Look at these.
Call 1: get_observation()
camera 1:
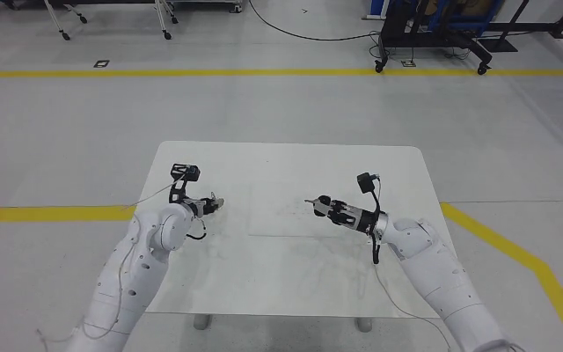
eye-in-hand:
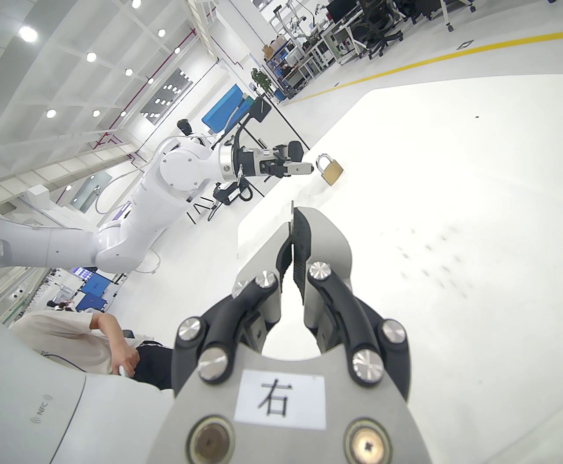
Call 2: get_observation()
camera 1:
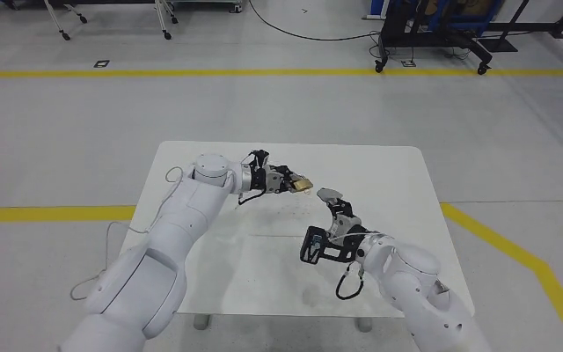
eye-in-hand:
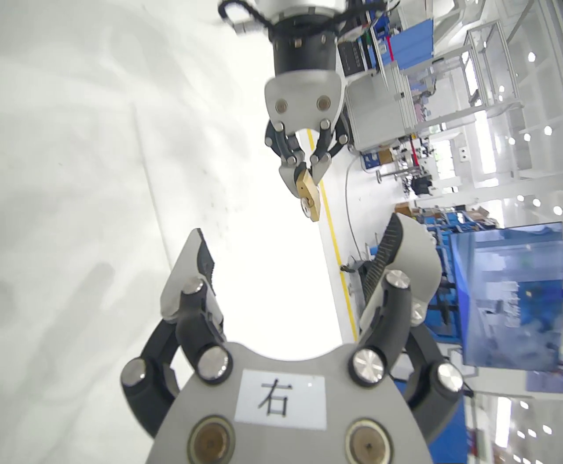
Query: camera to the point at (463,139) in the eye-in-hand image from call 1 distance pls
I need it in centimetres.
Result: About 26.8 centimeters.
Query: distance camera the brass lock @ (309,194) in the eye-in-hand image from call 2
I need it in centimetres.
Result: About 20.4 centimeters.
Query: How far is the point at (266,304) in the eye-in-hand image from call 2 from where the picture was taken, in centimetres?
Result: About 36.5 centimeters.
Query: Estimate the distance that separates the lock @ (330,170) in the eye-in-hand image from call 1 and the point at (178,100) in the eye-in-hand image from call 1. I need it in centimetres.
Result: About 664.1 centimeters.
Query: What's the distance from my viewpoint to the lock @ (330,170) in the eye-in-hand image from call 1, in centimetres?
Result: About 43.8 centimeters.
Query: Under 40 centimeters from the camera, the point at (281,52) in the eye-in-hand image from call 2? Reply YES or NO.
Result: YES.
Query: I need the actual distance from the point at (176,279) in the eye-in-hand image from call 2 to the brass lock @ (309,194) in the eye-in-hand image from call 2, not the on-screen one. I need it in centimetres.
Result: About 14.3 centimeters.
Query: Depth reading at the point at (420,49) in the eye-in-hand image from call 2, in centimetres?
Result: About 297.5 centimeters.
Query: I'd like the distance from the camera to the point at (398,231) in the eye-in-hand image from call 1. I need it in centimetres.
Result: About 25.9 centimeters.
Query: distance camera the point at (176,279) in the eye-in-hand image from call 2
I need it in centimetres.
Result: About 9.4 centimeters.
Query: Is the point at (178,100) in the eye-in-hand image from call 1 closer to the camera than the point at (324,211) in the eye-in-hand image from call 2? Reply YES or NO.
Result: NO.
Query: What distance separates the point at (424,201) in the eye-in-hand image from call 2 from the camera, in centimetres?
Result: About 558.4 centimeters.
